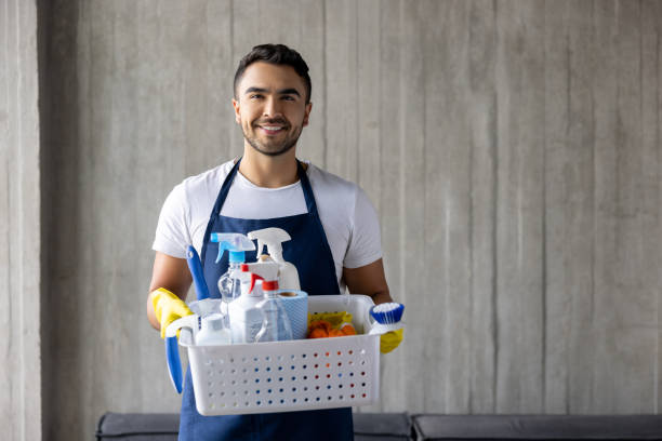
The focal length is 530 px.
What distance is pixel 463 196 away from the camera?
233 cm

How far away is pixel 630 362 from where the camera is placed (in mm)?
2375

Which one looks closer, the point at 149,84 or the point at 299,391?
the point at 299,391

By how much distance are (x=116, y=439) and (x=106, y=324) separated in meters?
0.49

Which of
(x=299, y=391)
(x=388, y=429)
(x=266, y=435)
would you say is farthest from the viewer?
(x=388, y=429)

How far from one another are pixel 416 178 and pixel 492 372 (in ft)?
3.07

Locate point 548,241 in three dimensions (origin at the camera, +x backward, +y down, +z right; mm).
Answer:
(-2342, 94, 971)

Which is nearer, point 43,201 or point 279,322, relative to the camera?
point 279,322

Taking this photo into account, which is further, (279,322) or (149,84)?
(149,84)

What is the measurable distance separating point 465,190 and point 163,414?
1.64 meters

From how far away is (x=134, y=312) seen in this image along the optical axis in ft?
7.72

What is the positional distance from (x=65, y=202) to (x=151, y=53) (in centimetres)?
76

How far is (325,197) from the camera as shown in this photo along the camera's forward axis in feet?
4.68

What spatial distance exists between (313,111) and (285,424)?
143 cm

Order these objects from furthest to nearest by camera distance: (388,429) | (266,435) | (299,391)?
(388,429) → (266,435) → (299,391)

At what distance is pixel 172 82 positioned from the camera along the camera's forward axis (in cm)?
232

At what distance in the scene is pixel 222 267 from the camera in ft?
4.35

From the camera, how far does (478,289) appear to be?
235 centimetres

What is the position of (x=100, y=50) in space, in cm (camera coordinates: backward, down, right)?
(-232, -75, -102)

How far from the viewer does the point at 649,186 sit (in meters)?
2.35

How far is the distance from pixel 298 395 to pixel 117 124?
70.4 inches

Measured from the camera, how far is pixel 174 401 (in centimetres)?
237

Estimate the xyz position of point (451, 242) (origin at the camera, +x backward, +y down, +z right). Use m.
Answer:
(-2.34, 0.10, 0.54)
